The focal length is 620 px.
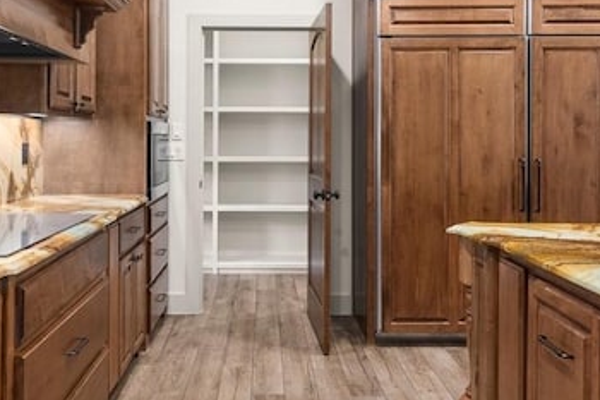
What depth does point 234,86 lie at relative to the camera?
5.76 meters

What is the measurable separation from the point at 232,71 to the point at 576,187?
10.4ft

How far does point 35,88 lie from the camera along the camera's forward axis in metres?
2.55

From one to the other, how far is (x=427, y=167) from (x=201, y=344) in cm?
172

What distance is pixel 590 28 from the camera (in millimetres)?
3743

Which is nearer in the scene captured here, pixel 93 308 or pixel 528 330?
pixel 528 330

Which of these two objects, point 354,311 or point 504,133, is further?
point 354,311

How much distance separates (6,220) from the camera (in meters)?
2.36

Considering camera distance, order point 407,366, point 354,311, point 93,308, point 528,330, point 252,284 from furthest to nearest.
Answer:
point 252,284 > point 354,311 > point 407,366 > point 93,308 > point 528,330

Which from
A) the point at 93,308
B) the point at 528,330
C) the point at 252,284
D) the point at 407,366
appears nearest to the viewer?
the point at 528,330

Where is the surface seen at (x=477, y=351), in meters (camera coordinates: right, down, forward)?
(0.64, 0.54, 2.37)

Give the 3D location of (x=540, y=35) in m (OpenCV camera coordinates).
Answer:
(1.43, -0.99, 3.73)

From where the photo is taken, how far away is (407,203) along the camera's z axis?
3.79 metres

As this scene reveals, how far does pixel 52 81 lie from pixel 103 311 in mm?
1019

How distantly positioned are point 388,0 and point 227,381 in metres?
2.34

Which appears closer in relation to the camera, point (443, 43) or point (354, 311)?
point (443, 43)

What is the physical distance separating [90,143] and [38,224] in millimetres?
1214

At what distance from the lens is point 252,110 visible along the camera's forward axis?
219 inches

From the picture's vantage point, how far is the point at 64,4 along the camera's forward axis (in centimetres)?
243

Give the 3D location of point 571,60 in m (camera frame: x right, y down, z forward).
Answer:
(1.61, -0.83, 3.75)

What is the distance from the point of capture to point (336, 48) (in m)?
4.34

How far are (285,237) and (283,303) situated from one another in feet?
3.96

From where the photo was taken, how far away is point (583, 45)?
12.3 ft
